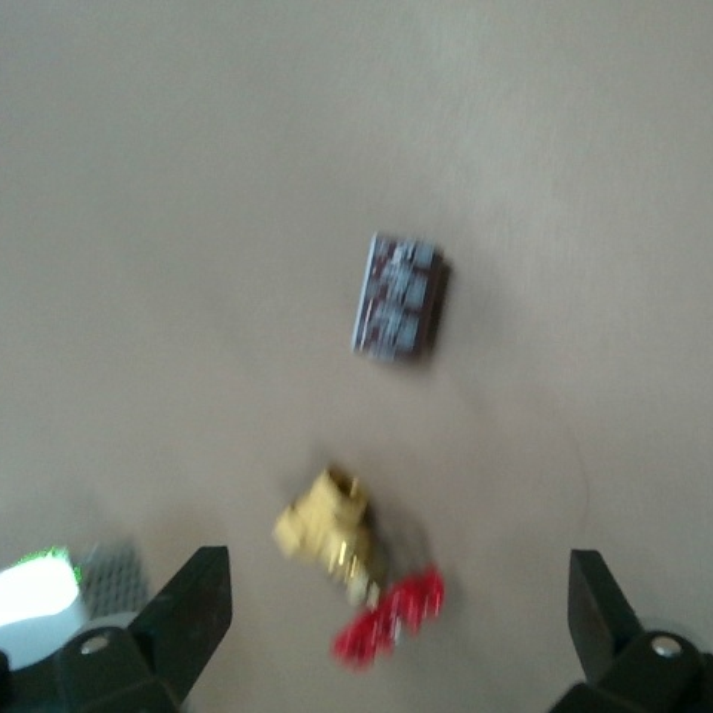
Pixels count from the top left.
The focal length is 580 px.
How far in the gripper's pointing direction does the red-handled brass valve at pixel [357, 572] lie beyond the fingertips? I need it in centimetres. 6.4 centimetres
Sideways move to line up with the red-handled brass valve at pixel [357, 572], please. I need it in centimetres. left: 2.1 centimetres
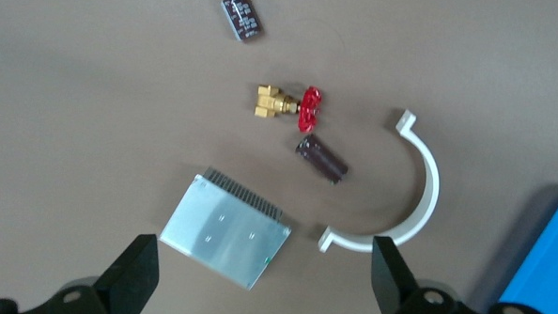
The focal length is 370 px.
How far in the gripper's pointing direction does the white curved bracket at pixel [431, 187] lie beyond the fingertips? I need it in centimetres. 26.3 centimetres
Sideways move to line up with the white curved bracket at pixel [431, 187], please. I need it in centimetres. right: 18.0 centimetres
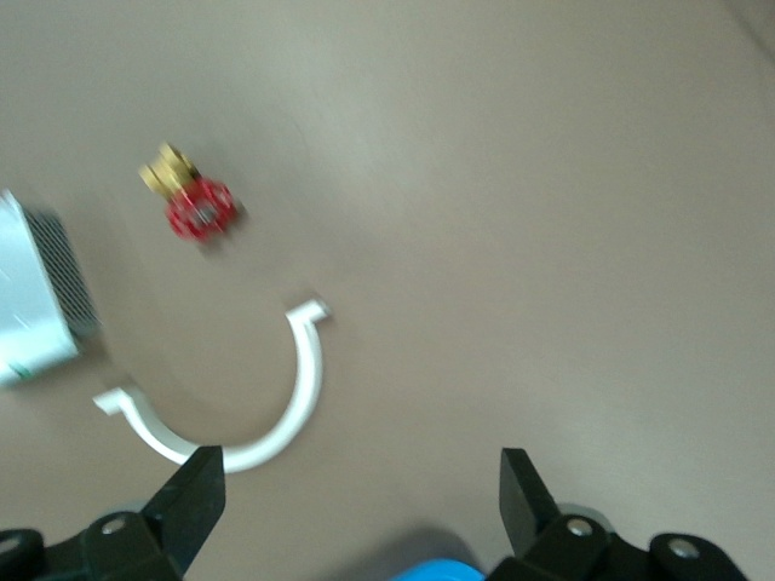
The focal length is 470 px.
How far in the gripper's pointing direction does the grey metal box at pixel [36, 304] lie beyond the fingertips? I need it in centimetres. 20.0 centimetres
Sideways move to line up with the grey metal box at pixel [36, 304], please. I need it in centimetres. left: 26.5 centimetres
